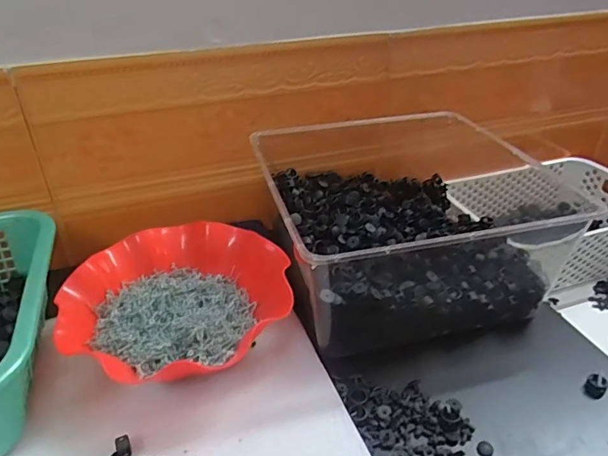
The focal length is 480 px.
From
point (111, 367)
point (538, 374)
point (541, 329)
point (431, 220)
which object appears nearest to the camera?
point (111, 367)

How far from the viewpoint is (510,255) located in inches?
21.95

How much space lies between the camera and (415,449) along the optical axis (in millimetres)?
404

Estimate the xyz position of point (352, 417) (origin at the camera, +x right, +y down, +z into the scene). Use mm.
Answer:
(42, 168, 424)

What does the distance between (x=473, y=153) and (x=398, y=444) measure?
0.661m

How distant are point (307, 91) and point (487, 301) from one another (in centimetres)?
35.2

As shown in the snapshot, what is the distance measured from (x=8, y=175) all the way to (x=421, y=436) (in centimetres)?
53.7

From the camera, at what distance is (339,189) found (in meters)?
0.677

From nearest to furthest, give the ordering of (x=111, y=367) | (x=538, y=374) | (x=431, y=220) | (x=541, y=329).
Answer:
1. (x=111, y=367)
2. (x=538, y=374)
3. (x=541, y=329)
4. (x=431, y=220)

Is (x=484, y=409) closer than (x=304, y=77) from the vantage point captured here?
Yes

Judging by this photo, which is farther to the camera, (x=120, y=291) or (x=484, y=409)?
(x=120, y=291)

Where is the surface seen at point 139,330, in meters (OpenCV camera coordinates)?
(-0.163, 0.102, 0.474)

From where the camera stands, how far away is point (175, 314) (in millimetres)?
503

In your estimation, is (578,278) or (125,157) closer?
(125,157)

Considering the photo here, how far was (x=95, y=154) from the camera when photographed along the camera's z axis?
60.1cm

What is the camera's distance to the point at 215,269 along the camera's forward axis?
571mm

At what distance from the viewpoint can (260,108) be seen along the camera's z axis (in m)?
0.634

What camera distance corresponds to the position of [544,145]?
38.81 inches

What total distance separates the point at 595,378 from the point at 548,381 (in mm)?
41

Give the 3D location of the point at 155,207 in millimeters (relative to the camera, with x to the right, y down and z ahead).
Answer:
(-208, -28, 665)

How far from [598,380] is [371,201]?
35.5 centimetres

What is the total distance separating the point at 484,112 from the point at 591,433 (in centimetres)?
131.8

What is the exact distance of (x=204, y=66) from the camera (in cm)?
59.5
